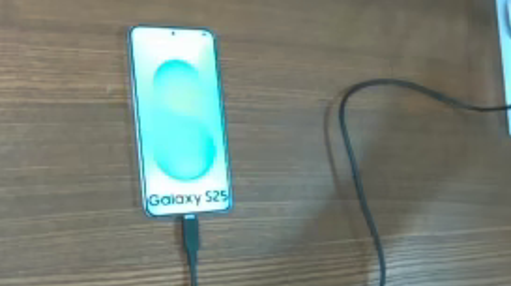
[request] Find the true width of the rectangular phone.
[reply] I'd put it at 7 centimeters.
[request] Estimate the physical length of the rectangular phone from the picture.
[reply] I'd say 14 centimeters.
